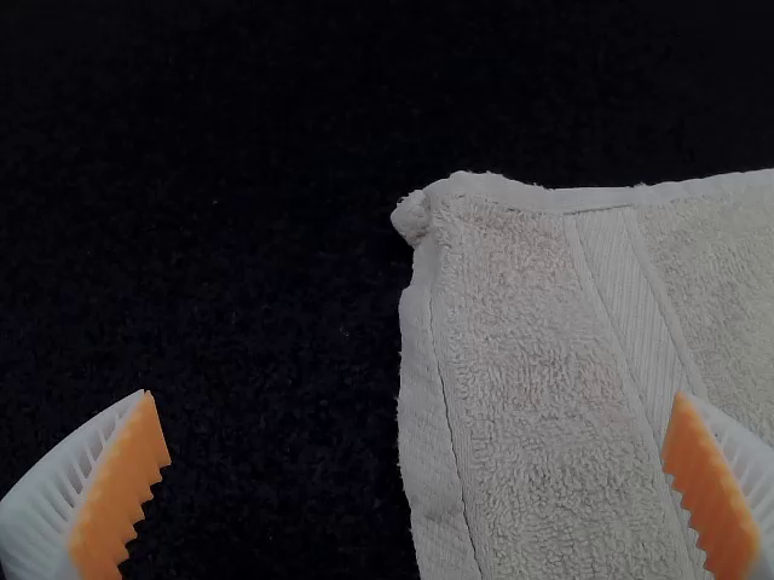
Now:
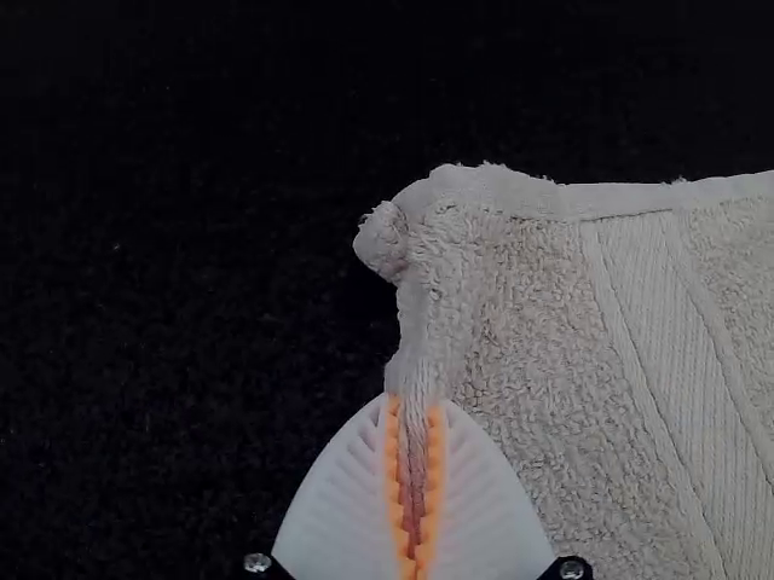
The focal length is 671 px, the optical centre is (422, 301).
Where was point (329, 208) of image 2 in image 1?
[367, 185]
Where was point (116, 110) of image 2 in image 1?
[210, 105]
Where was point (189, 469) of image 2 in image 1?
[260, 348]
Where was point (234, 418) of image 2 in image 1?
[294, 317]
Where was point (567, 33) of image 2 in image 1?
[556, 64]
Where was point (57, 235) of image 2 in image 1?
[167, 191]
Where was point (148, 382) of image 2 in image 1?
[235, 292]
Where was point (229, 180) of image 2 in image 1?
[297, 162]
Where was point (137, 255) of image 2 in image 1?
[229, 209]
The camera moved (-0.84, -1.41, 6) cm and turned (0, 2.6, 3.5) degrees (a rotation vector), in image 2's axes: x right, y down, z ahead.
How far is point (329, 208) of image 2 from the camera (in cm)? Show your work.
Match in image 1: (367, 185)
Lens distortion: small
Corrected for the turn = (367, 185) rotated by (0, -2.6, -3.5) degrees = (329, 189)
Disparity in y = 189 - 208 = -19 px
Pixels from centre = 189 - 301 = -112 px
Depth = (focal length * move down - pixels from centre * move ahead) / disparity = (671 * (-1.41) - (-112) * 6) / (-19) = (-946.11 - (-672)) / (-19) = -274.11 / (-19) = 14.4 cm
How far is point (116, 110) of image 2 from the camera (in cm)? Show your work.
Match in image 1: (210, 105)
Lens distortion: too large to triangulate
Estimated depth ~ 14.7 cm
